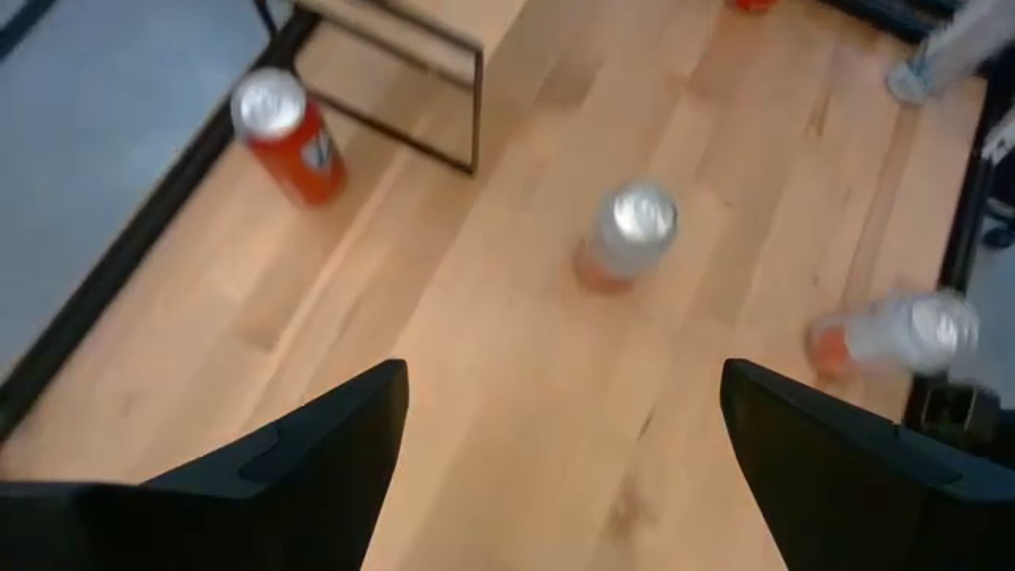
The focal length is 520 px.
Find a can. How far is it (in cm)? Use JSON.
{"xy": [276, 116], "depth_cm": 38.0}
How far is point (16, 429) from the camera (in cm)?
42.0
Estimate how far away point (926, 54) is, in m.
0.548
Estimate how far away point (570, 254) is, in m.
0.506
